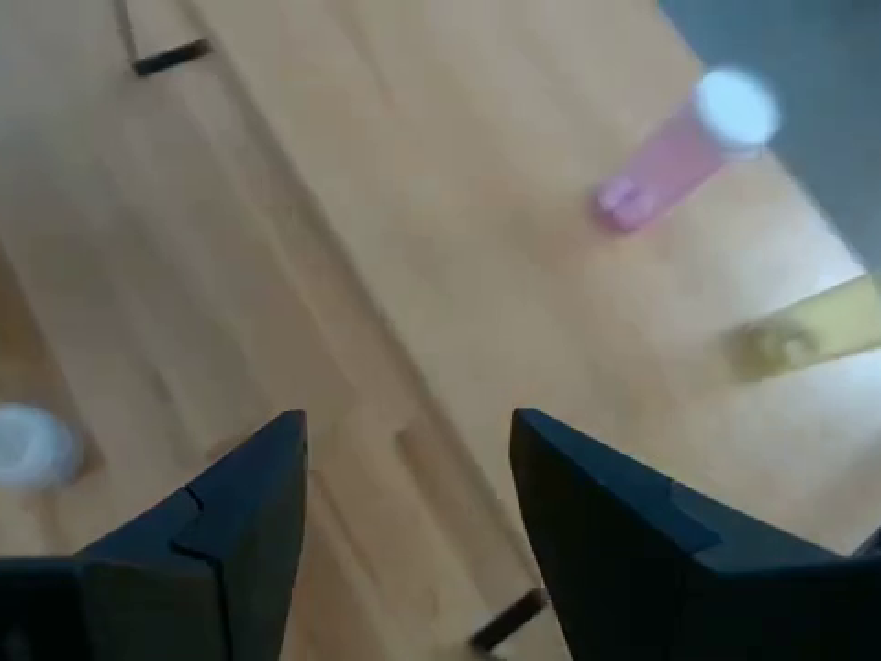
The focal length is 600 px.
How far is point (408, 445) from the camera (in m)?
0.339
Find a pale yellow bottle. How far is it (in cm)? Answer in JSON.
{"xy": [874, 311], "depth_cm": 18.2}
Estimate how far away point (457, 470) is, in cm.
34.0
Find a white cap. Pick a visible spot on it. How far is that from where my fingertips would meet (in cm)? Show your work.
Where the fingertips would meet: at (420, 435), depth ~ 10.9 cm
White cap: at (22, 448), depth ~ 24.5 cm
Forward = object depth - fingertip depth = 24.5 - 10.9 = 13.6 cm
Right of the fingertips ~ -15.1 cm
Down from the fingertips ~ 2.9 cm
Straight-line distance = sqrt(forward**2 + right**2 + down**2) = sqrt(13.6**2 + (-15.1)**2 + 2.9**2) = 20.5 cm
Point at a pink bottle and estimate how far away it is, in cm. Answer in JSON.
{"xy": [720, 131], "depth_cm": 17.4}
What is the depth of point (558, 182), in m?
0.229
